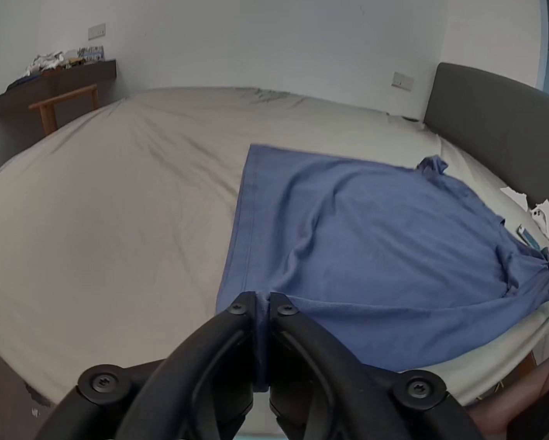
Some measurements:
1. Range to the point at (185, 82)? Round it.
114 centimeters or so.
2. What's the distance to the point at (396, 113) from the camera position? Round it.
The depth is 130 centimeters.
3. Is it the point at (170, 180) or the point at (406, 74) that's closer to the camera?
The nearer one is the point at (170, 180).
